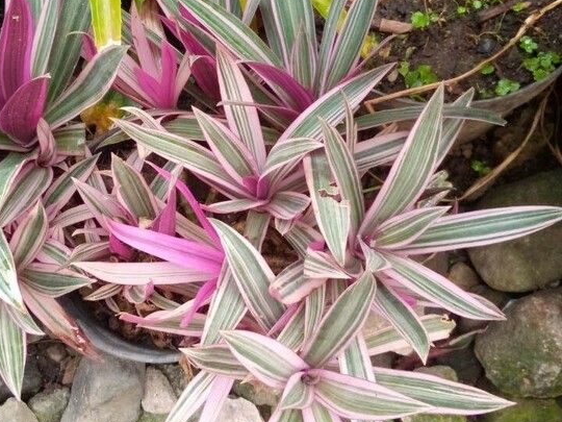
1. Please determine how far apart the rock seen at (101, 398) and the black plastic pot seen at (112, 339) are.
[1] 0.15 m
[2] 0.28 m
[1] 0.15 m
2. Checking: how far is the pink striped leaf seen at (409, 168) from the spot at (286, 226)?
[1] 0.09 m
[2] 0.06 m
[3] 0.21 m
[4] 0.14 m
[4] 0.14 m
3. Distance from the spot at (156, 388) to the spot at (530, 173)?
[1] 0.40 m
[2] 0.28 m
[3] 0.57 m
[3] 0.57 m
4. In this picture, how far from the camera is the rock seen at (101, 398)?
[1] 0.67 m
[2] 1.36 m
[2] 1.36 m
